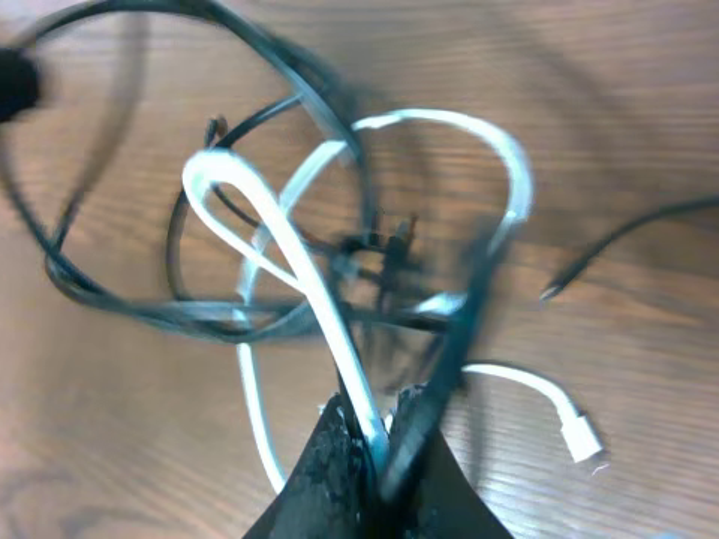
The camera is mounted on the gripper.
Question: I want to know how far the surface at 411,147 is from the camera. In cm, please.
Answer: It's about 31.9 centimetres away.

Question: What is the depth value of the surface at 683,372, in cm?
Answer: Looks like 22.3 centimetres.

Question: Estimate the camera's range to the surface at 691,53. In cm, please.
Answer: Looks like 25.8 centimetres.

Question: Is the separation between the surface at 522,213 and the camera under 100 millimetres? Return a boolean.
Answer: False

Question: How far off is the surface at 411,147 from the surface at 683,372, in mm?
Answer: Approximately 199 millimetres.

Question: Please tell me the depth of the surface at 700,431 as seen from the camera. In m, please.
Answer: Approximately 0.214 metres.

